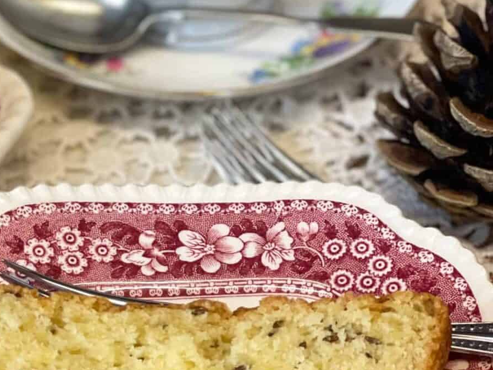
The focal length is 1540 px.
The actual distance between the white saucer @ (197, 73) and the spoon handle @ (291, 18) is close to 0.03 meters.
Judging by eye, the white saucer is 0.44 meters from the camera.
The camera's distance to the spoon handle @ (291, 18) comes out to 0.43 meters.
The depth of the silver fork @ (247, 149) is 0.41 meters.
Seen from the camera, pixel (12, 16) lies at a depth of 0.44 meters.
